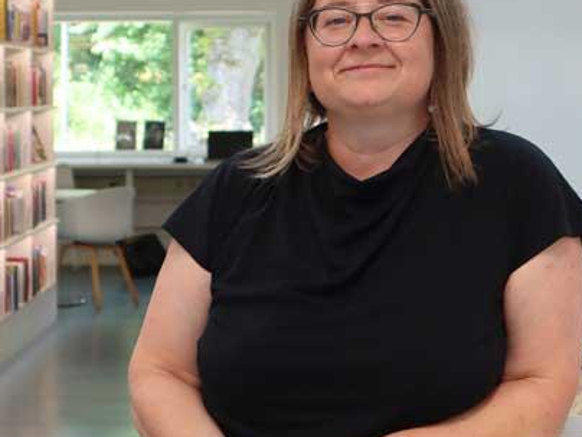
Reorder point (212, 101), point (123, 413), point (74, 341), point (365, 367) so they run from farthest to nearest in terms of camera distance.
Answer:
point (212, 101) > point (74, 341) > point (123, 413) > point (365, 367)

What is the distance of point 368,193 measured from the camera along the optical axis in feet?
6.96

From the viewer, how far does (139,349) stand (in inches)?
88.7

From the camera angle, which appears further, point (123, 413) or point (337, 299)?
point (123, 413)

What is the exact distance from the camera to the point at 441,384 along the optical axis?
2.03 metres

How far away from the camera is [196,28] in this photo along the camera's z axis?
14.8m

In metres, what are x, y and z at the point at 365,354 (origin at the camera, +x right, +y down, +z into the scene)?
(0.10, 0.19, 2.02)

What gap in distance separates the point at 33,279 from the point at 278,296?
8.00 meters

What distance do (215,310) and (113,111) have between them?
12.9 m

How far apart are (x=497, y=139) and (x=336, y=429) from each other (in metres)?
0.50

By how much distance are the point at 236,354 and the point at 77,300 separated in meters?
9.81

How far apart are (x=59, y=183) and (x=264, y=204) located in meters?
12.4

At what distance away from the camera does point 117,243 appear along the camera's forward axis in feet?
37.9

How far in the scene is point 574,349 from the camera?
84.7 inches

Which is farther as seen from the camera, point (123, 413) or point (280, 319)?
point (123, 413)

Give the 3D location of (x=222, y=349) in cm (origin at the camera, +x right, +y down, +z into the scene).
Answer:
(-10, 19, 210)

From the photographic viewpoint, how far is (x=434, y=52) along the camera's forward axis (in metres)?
2.16

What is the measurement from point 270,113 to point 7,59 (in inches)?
212

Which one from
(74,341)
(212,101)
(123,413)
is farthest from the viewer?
(212,101)

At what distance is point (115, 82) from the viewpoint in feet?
48.7

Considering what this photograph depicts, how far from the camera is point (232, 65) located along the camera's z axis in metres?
14.8

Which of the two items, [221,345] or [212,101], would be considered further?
[212,101]

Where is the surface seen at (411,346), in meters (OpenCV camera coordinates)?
(0.17, 0.18, 2.02)
